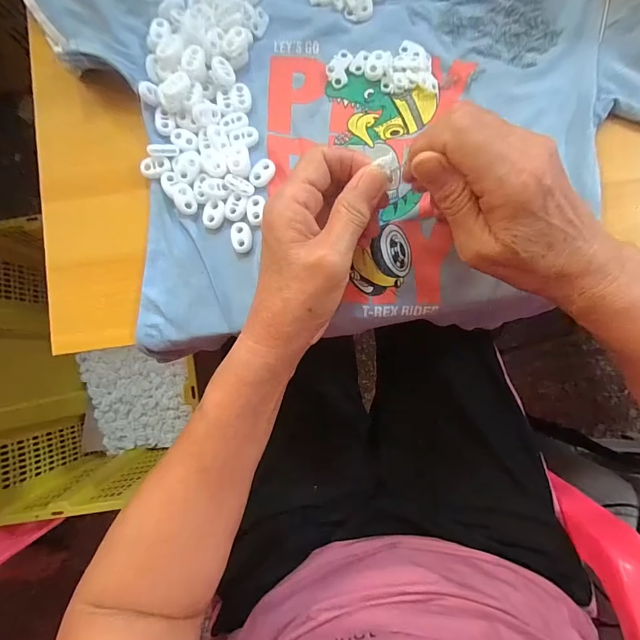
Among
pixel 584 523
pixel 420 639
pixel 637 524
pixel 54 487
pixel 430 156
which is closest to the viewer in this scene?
pixel 430 156

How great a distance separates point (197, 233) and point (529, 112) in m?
0.266

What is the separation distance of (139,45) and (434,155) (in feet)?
0.830

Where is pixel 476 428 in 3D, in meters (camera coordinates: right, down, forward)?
(0.164, 0.114, 0.378)

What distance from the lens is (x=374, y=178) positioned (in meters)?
0.212

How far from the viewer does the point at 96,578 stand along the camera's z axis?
23.6 centimetres

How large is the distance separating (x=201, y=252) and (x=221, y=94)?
12.3 cm

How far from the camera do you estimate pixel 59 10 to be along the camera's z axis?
286 mm

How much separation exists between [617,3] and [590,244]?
22.0 cm

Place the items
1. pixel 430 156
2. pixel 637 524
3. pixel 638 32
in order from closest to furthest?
pixel 430 156 < pixel 638 32 < pixel 637 524

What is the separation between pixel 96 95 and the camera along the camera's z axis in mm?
295

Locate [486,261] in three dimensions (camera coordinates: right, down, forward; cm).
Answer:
(9.5, -3.3, 20.6)

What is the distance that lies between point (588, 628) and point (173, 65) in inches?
22.56

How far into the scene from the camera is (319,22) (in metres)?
0.283

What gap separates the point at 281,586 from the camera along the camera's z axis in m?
0.333

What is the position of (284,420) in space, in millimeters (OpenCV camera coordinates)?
(-39, 111, 397)

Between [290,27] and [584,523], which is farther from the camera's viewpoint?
[584,523]

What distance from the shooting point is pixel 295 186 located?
209 mm

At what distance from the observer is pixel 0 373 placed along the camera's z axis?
0.611 m

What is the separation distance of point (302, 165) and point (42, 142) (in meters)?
0.224

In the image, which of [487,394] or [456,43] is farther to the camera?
[487,394]

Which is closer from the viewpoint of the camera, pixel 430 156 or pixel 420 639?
pixel 430 156

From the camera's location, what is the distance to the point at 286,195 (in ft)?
0.683
